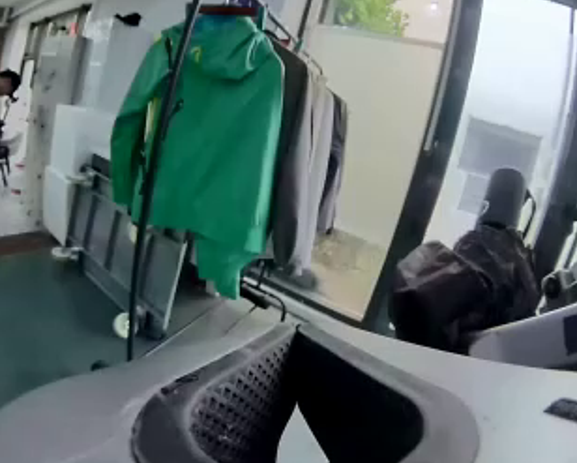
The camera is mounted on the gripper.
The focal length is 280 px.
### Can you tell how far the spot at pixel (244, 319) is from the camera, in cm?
I'd estimate 163.0 cm.

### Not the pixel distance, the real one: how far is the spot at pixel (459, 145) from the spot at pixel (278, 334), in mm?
That's roughly 1679 mm.

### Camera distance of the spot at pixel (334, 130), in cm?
It's 116.3 cm away.

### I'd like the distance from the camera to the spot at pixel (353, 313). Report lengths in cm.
185.9 cm or so.

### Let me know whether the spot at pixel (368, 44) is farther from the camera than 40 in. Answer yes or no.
Yes

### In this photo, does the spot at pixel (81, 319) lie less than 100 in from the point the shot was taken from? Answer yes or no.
Yes

